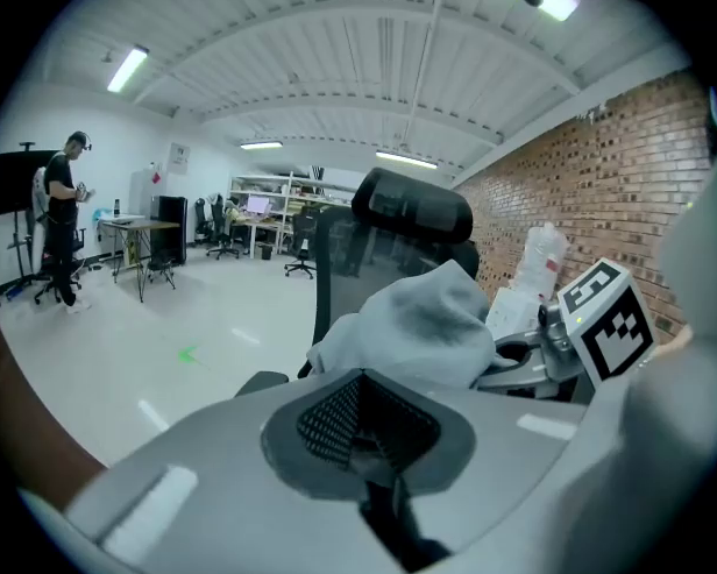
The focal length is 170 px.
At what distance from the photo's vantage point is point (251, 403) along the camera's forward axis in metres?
0.064

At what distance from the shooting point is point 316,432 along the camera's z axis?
66mm

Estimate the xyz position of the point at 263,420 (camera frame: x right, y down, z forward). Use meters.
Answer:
(-0.037, 0.052, 0.055)

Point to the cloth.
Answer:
(433, 325)

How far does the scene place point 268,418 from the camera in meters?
0.056

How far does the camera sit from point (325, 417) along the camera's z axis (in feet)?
0.237

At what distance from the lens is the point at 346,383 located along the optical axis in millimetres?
87

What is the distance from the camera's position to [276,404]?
65 mm

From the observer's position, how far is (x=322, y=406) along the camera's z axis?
0.230 feet

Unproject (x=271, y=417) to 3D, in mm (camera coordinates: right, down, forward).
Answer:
(-34, 52, 57)

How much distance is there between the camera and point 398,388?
8.0 centimetres
